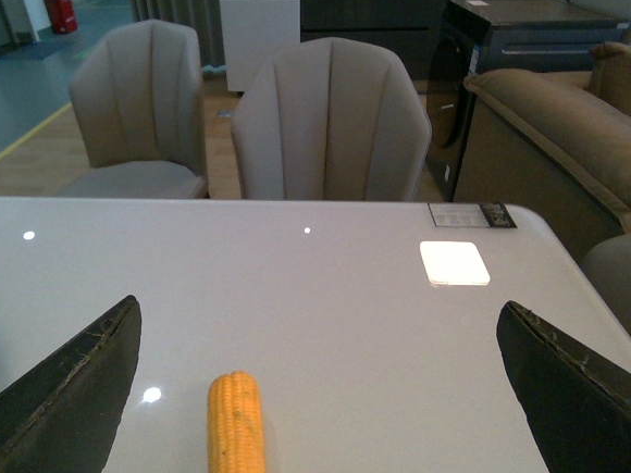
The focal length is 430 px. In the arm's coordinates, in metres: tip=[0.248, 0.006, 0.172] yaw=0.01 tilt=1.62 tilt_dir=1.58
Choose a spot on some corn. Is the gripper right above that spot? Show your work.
Corn: pixel (234, 421)
Spot straight below the gripper: below the image
Gap right in the image ≈ -0.061 m
Gap up in the image ≈ 0.181 m
Image right, in the arm's axes = (cos(yaw), sin(yaw)) = (cos(0.01), sin(0.01)) = (1.000, 0.010)
Image up, in the arm's axes = (-sin(yaw), cos(yaw)) = (-0.010, 1.000)
Move = gap right · image right + gap up · image up = -0.061 · (1.000, 0.010) + 0.181 · (-0.010, 1.000) = (-0.063, 0.180) m
New position = tip + move = (0.248, 0.006) + (-0.063, 0.180) = (0.185, 0.186) m
Length of the move = √((-0.063)² + 0.180²) = 0.191 m
Lined up (within 0.02 m)? 0.191 ≥ 0.02, so no
